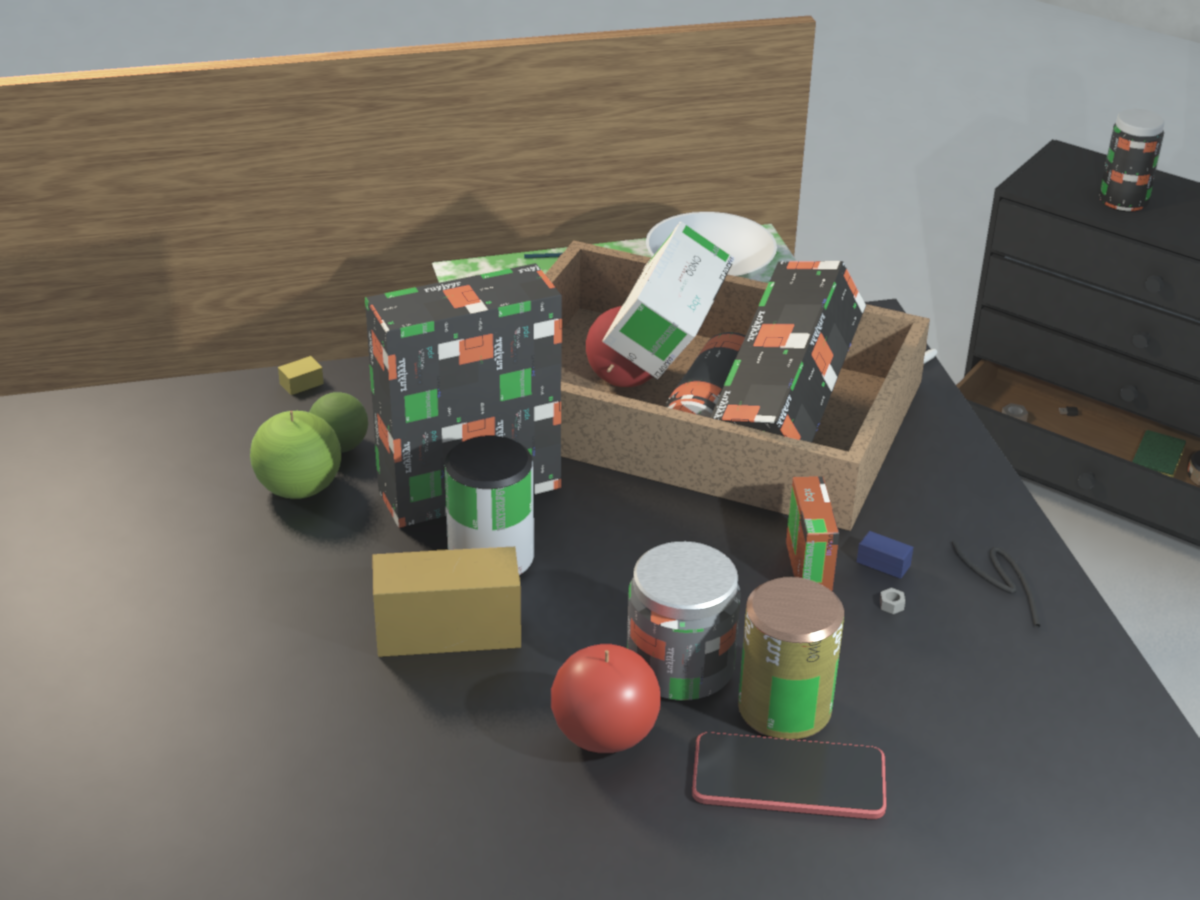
Q: Can you measure the phone near (789, 775) to the nut near (892, 601)? Reply in plain English.
A: Straight line: 0.23 meters.
Q: What is the longest measurement of the phone? Reply in plain English.
A: Around 0.14 meters, longest side.
